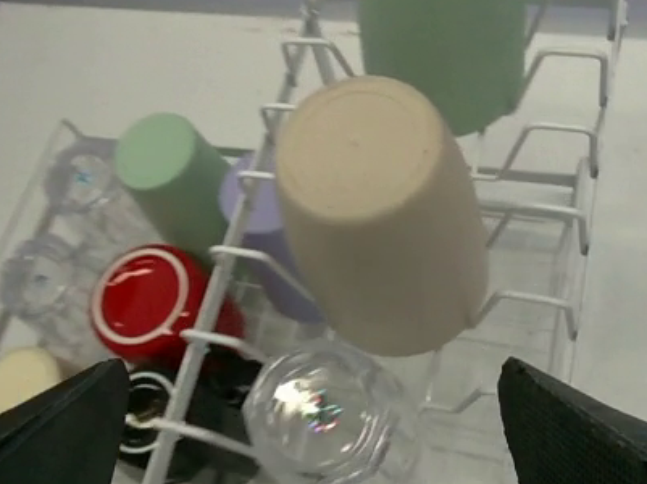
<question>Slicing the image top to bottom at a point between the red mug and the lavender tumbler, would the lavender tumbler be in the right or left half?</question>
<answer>right</answer>
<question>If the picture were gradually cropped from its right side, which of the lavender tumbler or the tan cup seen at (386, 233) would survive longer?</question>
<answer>the lavender tumbler</answer>
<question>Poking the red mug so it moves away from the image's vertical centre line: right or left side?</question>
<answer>right</answer>
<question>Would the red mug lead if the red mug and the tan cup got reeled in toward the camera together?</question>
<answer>no</answer>
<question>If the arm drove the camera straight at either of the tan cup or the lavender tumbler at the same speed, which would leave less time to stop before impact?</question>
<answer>the tan cup</answer>
